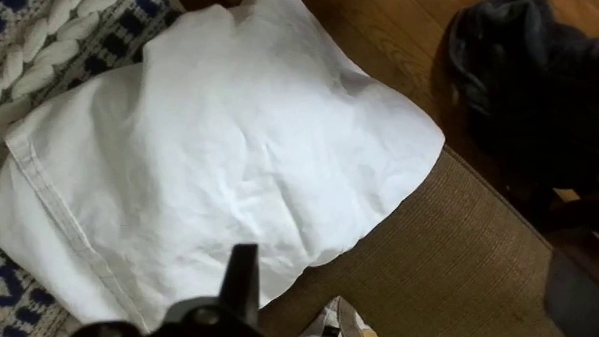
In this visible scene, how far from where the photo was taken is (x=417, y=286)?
1.834ft

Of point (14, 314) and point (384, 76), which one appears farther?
point (384, 76)

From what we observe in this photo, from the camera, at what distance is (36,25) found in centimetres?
37.3

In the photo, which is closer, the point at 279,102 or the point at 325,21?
the point at 279,102

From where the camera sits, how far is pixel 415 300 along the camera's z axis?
0.56 meters

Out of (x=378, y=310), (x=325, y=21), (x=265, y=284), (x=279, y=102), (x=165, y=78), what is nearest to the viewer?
(x=165, y=78)

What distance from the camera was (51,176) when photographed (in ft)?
1.20

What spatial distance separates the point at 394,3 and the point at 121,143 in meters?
0.71

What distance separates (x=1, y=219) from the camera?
366mm

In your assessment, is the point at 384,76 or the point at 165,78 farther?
the point at 384,76

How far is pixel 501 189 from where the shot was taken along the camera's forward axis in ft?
3.33

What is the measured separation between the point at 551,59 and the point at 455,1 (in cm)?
20.3

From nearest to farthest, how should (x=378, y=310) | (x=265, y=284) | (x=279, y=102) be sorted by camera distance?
(x=279, y=102) → (x=265, y=284) → (x=378, y=310)

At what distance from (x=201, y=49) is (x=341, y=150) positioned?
14.3 cm

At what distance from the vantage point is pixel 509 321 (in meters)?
0.57

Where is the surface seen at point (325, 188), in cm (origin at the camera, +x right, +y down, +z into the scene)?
(2.2, 1.7, 43.9)

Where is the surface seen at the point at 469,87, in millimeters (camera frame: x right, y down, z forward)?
(296, -140, 944)

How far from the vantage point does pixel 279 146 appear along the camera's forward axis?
0.41m

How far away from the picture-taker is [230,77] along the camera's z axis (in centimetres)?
38.6

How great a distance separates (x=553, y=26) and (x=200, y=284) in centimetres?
77.4

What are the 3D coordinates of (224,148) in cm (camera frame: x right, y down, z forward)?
(-5.4, -1.4, 38.7)

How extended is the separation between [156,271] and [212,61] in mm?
156

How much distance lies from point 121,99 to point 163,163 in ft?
0.16
